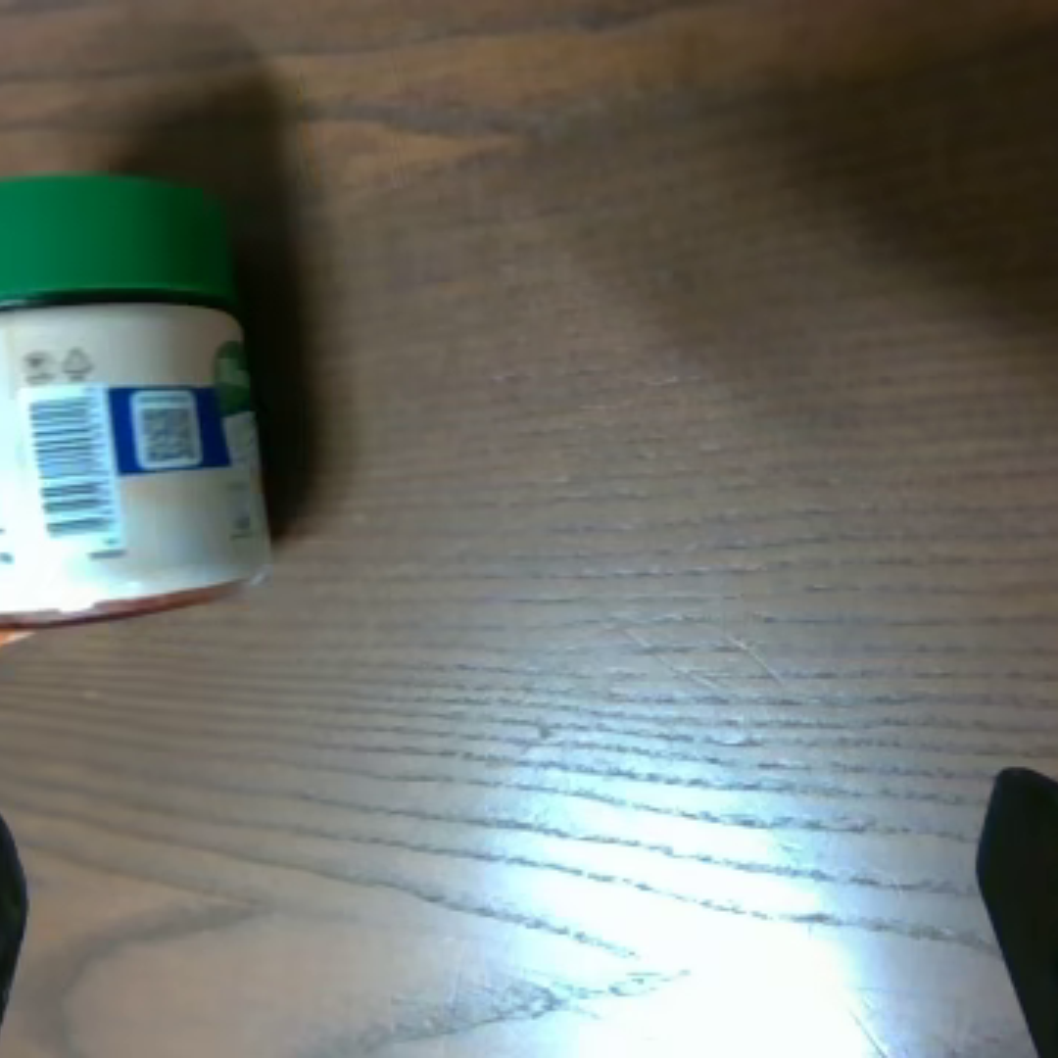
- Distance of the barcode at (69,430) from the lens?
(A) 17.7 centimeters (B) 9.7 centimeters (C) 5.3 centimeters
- (A) 17.7 centimeters
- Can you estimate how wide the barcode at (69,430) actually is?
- 1.3 centimeters
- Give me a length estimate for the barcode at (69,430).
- 2.7 centimeters
